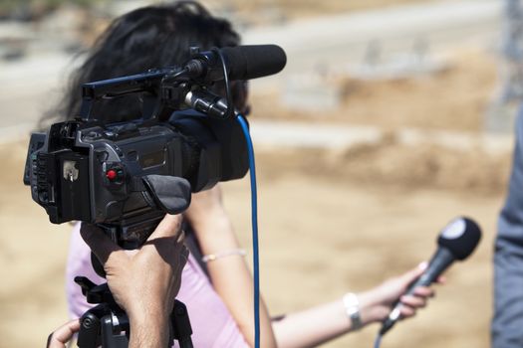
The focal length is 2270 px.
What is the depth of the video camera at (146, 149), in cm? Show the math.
Opposite edges: (46, 212), (284, 51)
True size ≈ 37.9 cm
Size in pixels = √((284 - 46)² + (212 - 51)²) = 287 px
Distance from the camera = focal length · true size / size in pixels = 2270 · 37.9 / 287 = 299.8 cm
